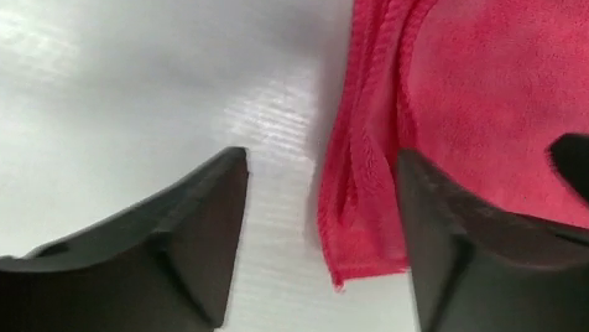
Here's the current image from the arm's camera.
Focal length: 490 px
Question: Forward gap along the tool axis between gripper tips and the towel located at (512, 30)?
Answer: I'd say 2.2 inches.

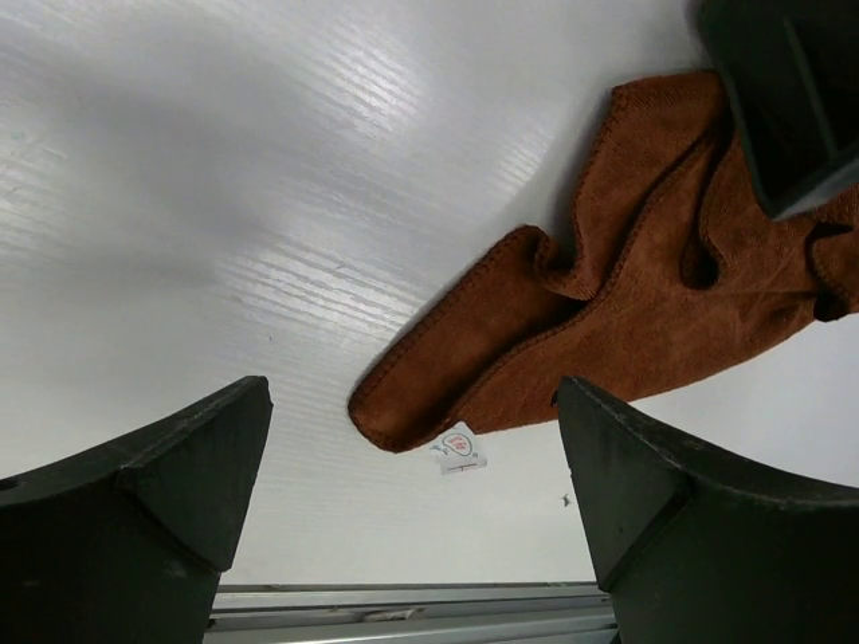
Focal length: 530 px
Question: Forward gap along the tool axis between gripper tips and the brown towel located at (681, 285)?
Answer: I'd say 4.0 inches.

